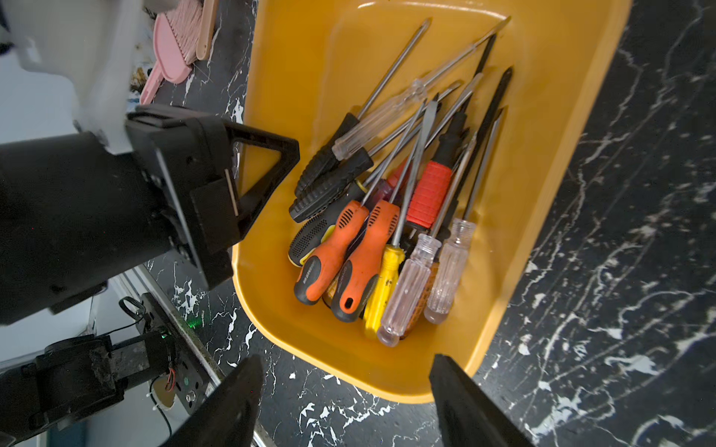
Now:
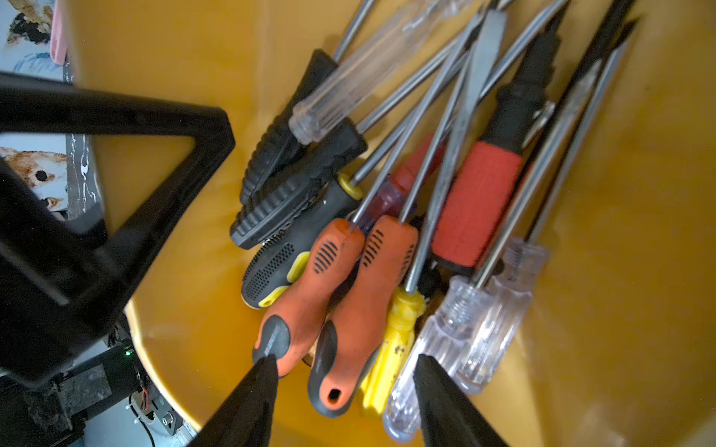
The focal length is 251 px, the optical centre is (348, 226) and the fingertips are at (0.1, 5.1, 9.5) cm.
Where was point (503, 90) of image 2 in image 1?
[441, 136]
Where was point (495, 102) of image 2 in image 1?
[438, 142]
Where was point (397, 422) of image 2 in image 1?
[386, 332]
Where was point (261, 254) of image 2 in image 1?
[305, 227]
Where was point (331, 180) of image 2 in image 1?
[352, 182]
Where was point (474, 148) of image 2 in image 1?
[428, 164]
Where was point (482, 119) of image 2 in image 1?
[431, 151]
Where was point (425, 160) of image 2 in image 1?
[400, 174]
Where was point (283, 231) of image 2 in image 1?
[321, 212]
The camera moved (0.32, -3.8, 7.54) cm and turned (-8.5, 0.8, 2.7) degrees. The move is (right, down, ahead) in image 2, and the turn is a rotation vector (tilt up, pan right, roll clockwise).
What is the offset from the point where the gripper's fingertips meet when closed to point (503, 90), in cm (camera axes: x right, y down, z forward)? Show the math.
Same point in image 1: (441, 136)
Lens distortion: small
Corrected for the turn = (441, 136) rotated by (8.5, -0.8, -2.7) degrees = (438, 87)
Parallax in x = 438 − 503 = -65 px
Pixels from centre = 438 − 348 = 90 px
Depth = (focal length × move right − pixels from centre × move ahead) ÷ parallax = (251 × 0.32 − 90 × 7.54) ÷ (-65) = (80.32 − 678.6) ÷ (-65) = -598.28 ÷ (-65) = 9.2 cm
Right of the camera ≈ 5.7 cm
Down from the camera ≈ -4.7 cm
Offset = (right, down, depth) − fingertips = (5.7, -4.7, 9.2) − (0.1, 5.1, 9.5) = (5.6, -9.8, -0.3) cm
If I closed now, would that point be between the fingertips? no
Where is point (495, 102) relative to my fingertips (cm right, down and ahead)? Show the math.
Same point in image 1: (438, 142)
Lens distortion: small
Corrected for the turn = (438, 142) rotated by (8.5, -0.8, -2.7) degrees = (435, 94)
Parallax in x = 435 − 495 = -60 px
Pixels from centre = 435 − 348 = 87 px
Depth = (focal length × move right − pixels from centre × move ahead) ÷ parallax = (251 × 0.32 − 87 × 7.54) ÷ (-60) = (80.32 − 655.98) ÷ (-60) = -575.66 ÷ (-60) = 9.6 cm
Right of the camera ≈ 5.6 cm
Down from the camera ≈ -4.5 cm
Offset = (right, down, depth) − fingertips = (5.6, -4.5, 9.6) − (0.1, 5.1, 9.5) = (5.5, -9.6, 0.1) cm
If I closed now, would that point be between the fingertips? no
